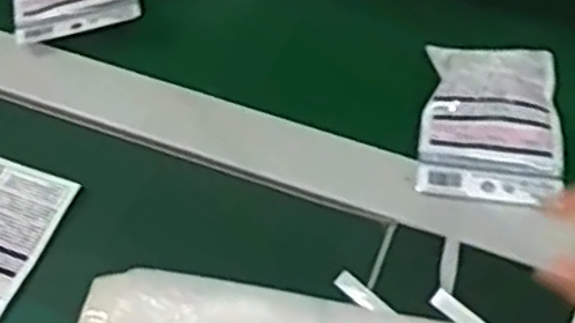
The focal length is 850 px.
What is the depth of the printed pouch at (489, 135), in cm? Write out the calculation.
Edges: (489, 48), (489, 201)
Real size ≈ 10.9 cm
Apparent size = 201 − 48 = 153 px
Depth = focal length × real size ÷ apparent size = 850 × 10.9 ÷ 153 = 60.6 cm
